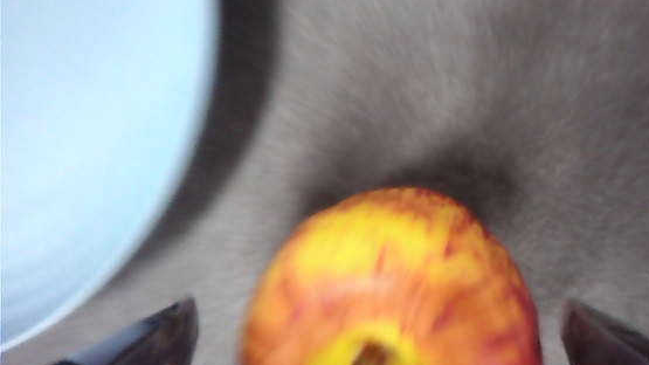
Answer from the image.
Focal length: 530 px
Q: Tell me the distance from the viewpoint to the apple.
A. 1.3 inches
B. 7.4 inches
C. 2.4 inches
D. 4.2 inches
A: D.
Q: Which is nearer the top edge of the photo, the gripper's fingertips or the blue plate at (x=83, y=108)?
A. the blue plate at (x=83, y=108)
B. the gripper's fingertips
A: A.
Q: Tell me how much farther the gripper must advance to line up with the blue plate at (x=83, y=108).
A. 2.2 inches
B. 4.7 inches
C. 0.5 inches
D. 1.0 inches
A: A.
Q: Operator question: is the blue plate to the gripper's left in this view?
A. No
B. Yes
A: B.
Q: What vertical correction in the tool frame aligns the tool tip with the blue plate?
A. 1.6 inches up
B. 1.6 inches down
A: A.
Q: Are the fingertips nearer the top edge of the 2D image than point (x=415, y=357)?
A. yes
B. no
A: A.
